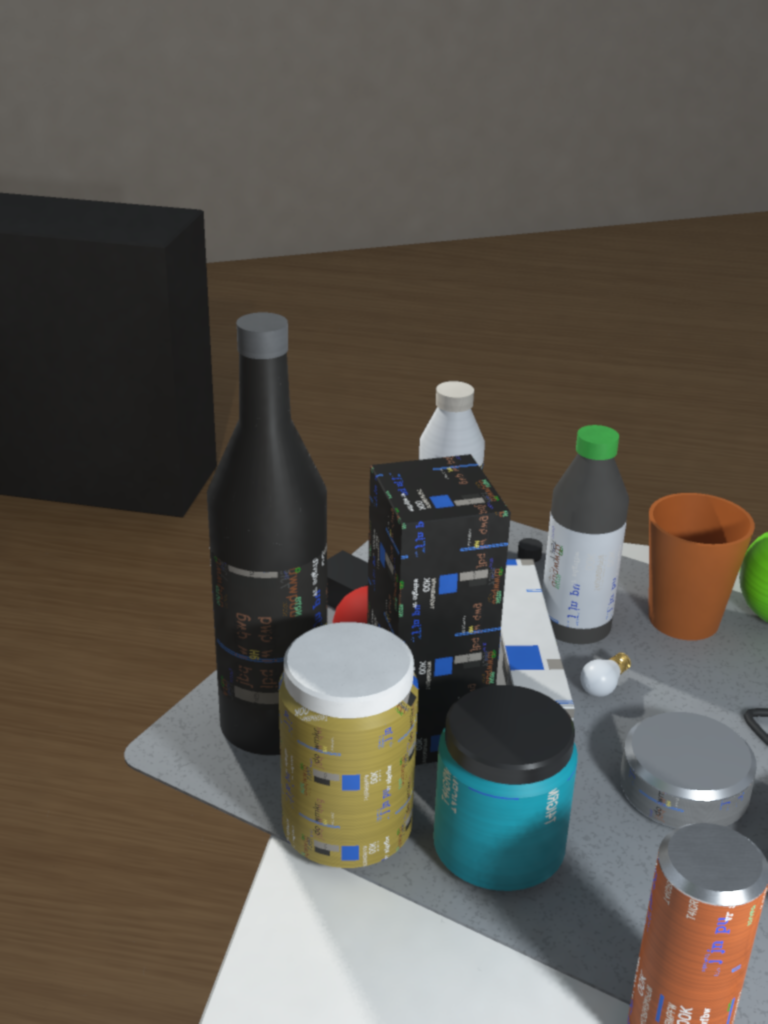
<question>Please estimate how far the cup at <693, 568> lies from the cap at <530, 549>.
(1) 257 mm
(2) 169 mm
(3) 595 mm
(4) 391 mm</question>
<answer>2</answer>
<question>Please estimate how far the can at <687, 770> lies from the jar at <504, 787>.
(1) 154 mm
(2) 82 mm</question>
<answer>1</answer>
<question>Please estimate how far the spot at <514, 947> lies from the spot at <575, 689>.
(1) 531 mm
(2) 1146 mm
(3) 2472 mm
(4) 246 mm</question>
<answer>4</answer>
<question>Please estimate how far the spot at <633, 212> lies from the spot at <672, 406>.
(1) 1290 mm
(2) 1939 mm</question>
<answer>1</answer>
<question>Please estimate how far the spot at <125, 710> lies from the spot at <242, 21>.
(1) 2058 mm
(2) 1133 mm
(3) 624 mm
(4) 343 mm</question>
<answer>1</answer>
